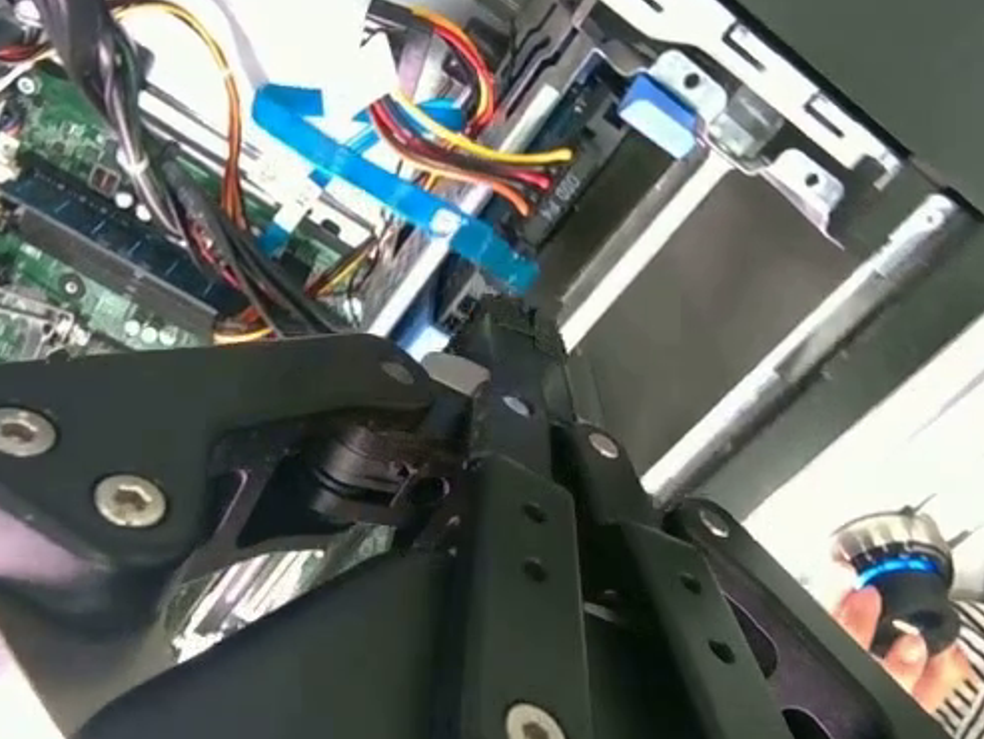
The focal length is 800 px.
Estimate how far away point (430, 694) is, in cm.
7.0
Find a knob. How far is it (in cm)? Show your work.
Location: (899, 588)
Edge pixels: (878, 512), (932, 654)
Apparent size = √((932 - 878)² + (654 - 512)²) = 152 px
Actual size ≈ 7.7 cm
Depth = focal length · actual size / apparent size = 800 · 7.7 / 152 = 40.5 cm
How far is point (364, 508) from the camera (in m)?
0.109
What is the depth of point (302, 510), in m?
0.106
